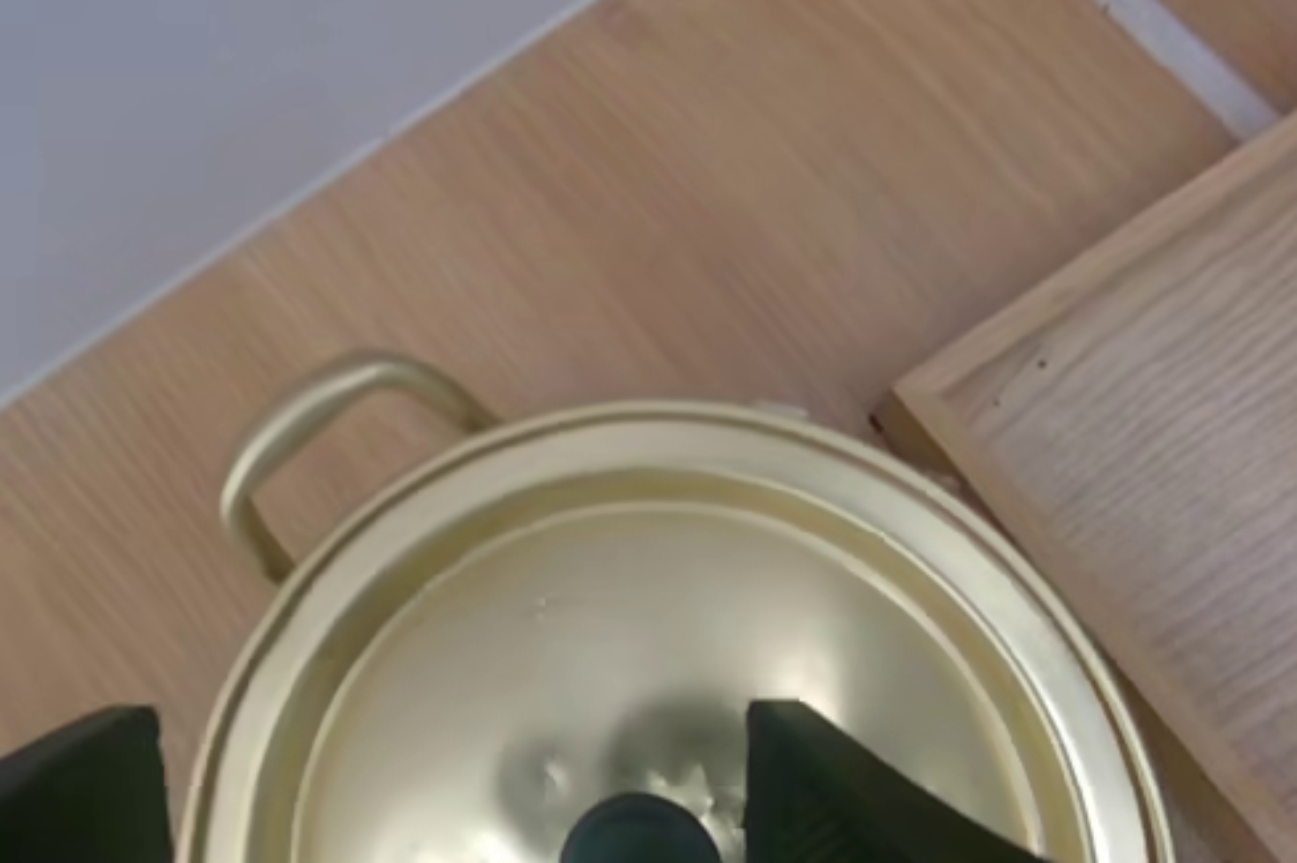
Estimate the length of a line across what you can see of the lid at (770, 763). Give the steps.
Actual size ≈ 16.3 cm
Edge pixels: (197, 763), (1147, 763)
Size in pixels = 1147 - 197 = 950 px
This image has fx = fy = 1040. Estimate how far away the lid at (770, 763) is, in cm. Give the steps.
Distance from the camera = focal length · actual size / size in pixels = 1040 · 16.3 / 950 = 17.8 cm
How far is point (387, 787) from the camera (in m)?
0.186
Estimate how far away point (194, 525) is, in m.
0.271
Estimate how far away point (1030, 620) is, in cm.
17.5
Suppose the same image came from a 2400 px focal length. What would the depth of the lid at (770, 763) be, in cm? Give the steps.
Distance from the camera = focal length · actual size / size in pixels = 2400 · 16.3 / 950 = 41.2 cm
